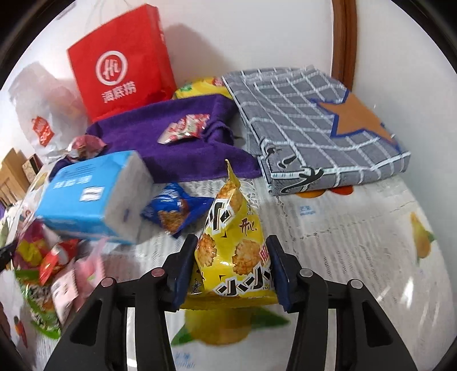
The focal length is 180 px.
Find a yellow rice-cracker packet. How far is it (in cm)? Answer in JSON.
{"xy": [232, 256], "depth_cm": 7.7}
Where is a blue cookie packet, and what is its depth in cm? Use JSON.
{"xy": [172, 209], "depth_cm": 15.6}
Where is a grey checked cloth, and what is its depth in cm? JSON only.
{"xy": [289, 135], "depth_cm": 18.5}
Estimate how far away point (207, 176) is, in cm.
19.6
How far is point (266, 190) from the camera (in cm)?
18.3
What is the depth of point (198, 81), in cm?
34.6
